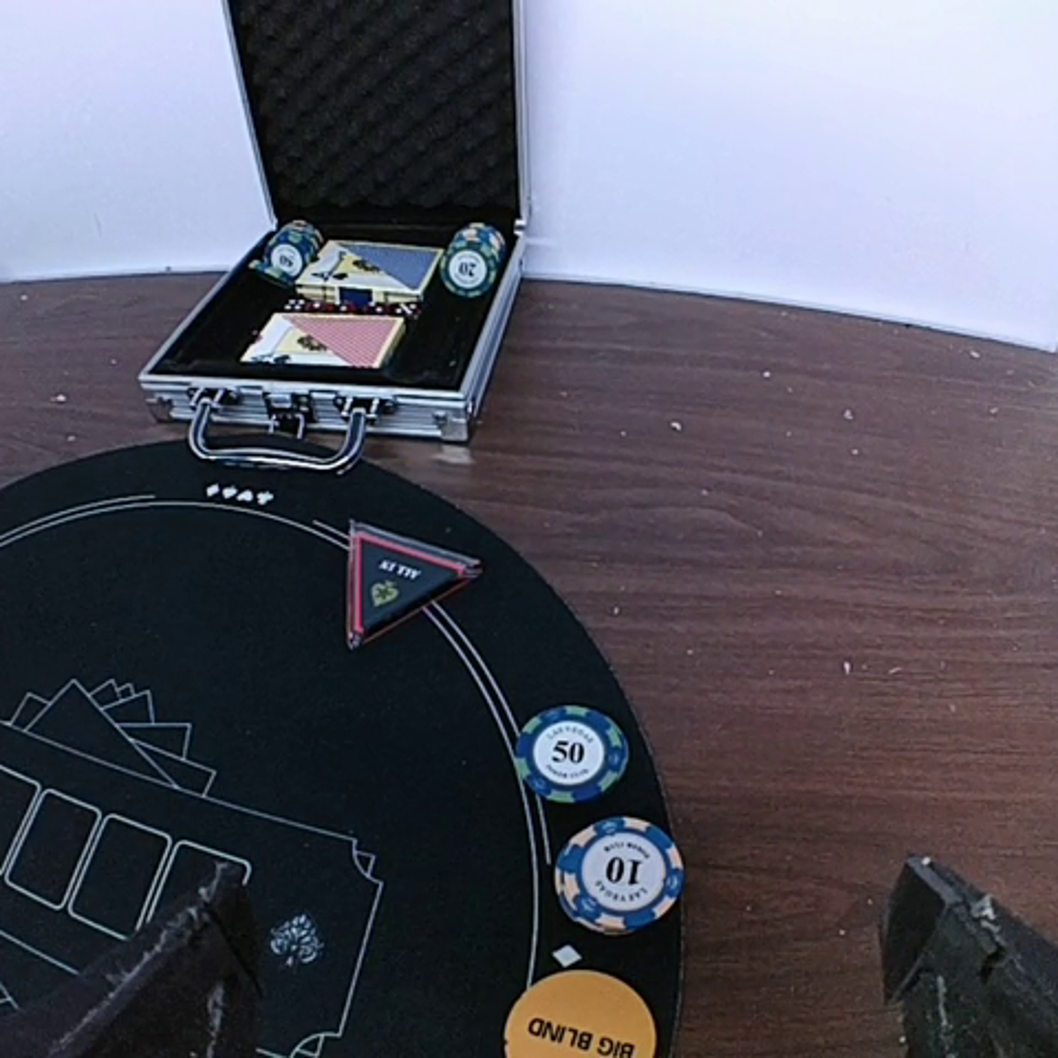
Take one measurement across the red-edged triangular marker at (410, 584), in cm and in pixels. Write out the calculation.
Real size ≈ 5.4 cm
Opposite edges: (347, 584), (466, 584)
Apparent size = 466 - 347 = 119 px
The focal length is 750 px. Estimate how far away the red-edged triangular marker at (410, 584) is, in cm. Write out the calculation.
Distance = focal length * real size / apparent size = 750 * 5.4 / 119 = 34.0 cm
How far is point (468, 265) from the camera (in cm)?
48.9
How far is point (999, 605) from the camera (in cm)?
33.6
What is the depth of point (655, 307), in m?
0.512
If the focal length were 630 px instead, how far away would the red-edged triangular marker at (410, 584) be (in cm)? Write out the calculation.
Distance = focal length * real size / apparent size = 630 * 5.4 / 119 = 28.6 cm
